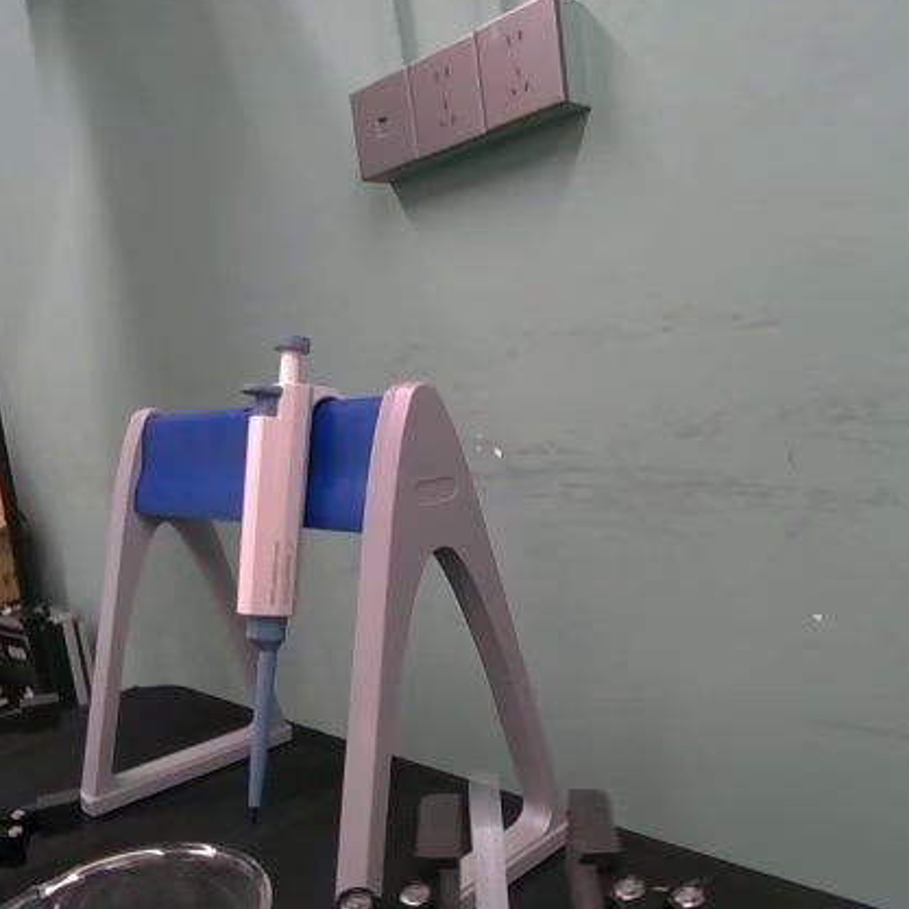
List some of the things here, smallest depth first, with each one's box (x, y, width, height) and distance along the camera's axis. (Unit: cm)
- blue pipette stand: [81, 384, 484, 508]; 39.7 cm
- white pipette: [238, 336, 93, 486]; 43.5 cm

